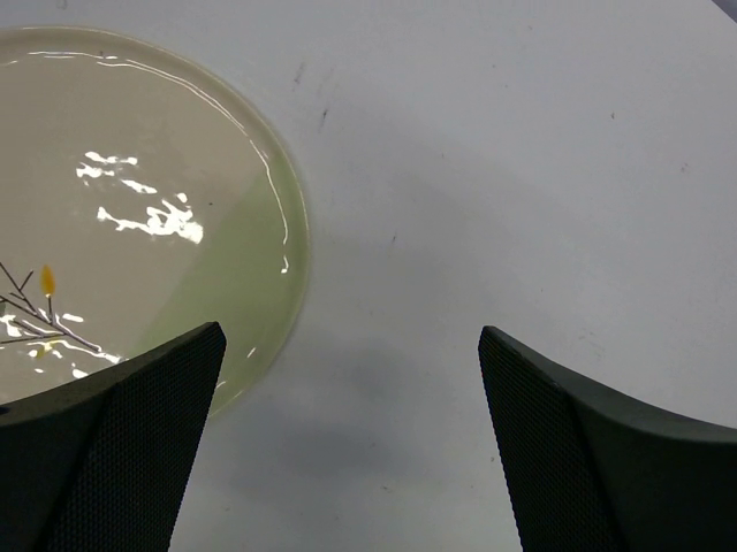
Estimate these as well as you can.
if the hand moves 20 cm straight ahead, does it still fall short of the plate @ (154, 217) Nope.
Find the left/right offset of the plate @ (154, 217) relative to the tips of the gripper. 10.8 cm to the left.
